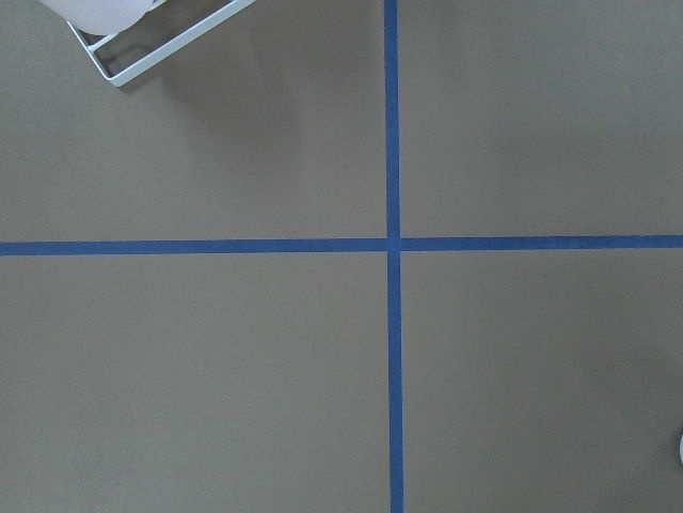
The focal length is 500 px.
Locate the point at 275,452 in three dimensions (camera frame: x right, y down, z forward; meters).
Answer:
(-0.050, 0.145, 0.372)

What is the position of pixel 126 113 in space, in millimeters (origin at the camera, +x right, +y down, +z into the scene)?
(-161, -108, 370)

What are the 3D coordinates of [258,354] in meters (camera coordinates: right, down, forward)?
(-0.062, 0.071, 0.372)

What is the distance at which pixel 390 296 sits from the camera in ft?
1.224

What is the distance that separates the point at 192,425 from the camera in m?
0.372

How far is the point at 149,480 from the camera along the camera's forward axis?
0.371 metres

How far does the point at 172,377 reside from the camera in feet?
1.219

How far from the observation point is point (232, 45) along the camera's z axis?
37.1 centimetres

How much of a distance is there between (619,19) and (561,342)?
0.249 m

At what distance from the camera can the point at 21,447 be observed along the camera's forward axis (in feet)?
1.213

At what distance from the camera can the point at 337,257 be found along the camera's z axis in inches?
14.66

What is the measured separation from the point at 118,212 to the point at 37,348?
0.390ft

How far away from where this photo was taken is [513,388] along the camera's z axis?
1.228 ft

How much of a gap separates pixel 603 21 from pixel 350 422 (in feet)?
1.177

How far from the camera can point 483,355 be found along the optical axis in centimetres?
37.4

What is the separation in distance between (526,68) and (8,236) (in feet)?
1.341

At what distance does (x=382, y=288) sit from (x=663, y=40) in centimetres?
28.6

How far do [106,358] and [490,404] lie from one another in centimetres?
29.0
